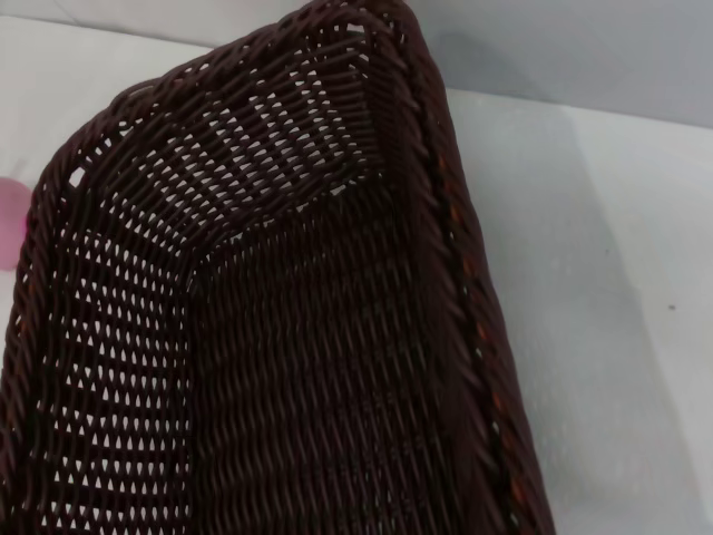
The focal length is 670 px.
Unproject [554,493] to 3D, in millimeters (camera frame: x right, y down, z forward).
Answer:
(79, 93, 283)

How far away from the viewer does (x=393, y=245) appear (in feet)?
1.17

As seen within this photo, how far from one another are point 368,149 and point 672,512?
0.22m

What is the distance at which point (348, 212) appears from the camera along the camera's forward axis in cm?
38.3

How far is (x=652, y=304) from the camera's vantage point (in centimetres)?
29.6

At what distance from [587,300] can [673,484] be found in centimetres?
8.4

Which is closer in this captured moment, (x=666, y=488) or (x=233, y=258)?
(x=666, y=488)

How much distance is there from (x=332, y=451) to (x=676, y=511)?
148 millimetres

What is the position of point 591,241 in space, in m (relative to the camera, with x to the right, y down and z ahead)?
(0.107, -0.013, 0.320)

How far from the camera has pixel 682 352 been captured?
0.929 ft

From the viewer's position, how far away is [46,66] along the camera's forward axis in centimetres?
63.7

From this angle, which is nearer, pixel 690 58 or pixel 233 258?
pixel 690 58

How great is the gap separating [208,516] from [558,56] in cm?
27.8

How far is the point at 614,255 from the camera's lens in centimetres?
31.2

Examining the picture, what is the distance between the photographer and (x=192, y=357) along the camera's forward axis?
388 mm

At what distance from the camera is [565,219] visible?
12.98 inches

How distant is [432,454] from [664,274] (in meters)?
0.13

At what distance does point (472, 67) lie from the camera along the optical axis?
0.35m

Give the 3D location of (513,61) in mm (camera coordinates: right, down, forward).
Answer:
(73, -102, 332)

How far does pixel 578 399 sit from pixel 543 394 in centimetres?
1.5
